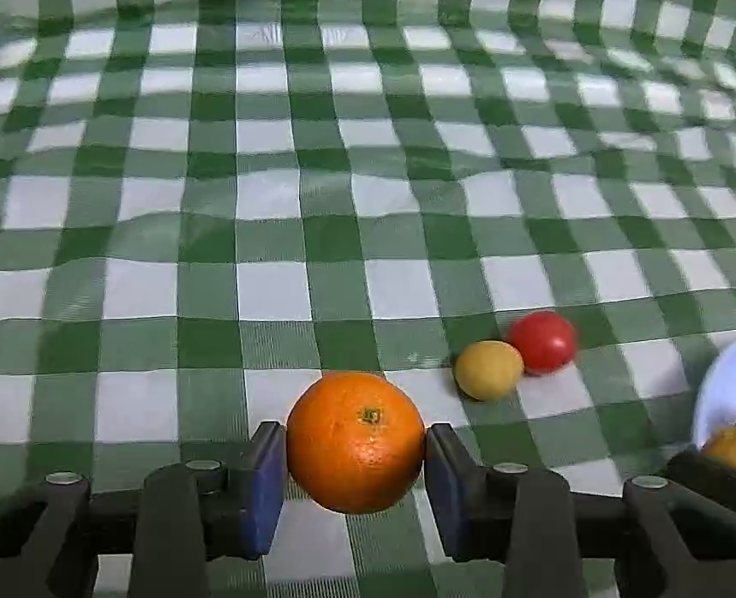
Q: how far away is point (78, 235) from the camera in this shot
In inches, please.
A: I'd say 11.4 in.
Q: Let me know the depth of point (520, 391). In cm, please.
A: Roughly 28.5 cm.
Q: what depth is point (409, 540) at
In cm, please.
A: Approximately 23.1 cm.
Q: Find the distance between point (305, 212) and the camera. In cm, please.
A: It's about 32.5 cm away.
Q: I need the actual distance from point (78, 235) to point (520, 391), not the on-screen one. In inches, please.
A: About 8.8 in apart.
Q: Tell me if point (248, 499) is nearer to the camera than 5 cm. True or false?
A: false
